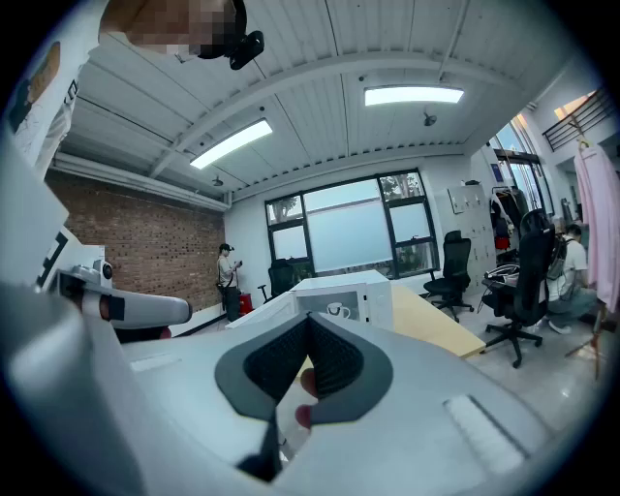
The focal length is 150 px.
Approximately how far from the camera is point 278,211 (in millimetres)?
3339

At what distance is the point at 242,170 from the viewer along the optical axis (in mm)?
2449

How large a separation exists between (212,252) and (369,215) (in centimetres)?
355.3

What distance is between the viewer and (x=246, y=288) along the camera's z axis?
3292 mm

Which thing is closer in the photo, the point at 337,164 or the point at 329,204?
the point at 337,164

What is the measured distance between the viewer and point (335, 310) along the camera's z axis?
0.64 metres

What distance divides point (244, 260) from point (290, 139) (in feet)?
9.00

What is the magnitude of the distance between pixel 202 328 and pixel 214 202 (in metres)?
2.66

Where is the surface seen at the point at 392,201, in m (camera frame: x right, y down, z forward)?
(1.642, -0.883, 2.642)

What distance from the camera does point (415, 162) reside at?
230.5cm

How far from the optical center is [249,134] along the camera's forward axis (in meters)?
1.29

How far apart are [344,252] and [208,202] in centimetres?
308.4

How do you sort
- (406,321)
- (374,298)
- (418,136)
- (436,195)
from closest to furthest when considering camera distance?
(374,298) → (406,321) → (418,136) → (436,195)

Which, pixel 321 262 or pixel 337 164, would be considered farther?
pixel 321 262

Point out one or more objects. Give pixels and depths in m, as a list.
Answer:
- cup [338,310]: 0.637 m

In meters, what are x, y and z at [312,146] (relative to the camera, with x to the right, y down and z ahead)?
(0.026, -1.660, 2.170)

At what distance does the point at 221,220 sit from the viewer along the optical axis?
339.4 cm

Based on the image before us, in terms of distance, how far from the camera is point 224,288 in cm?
240.8
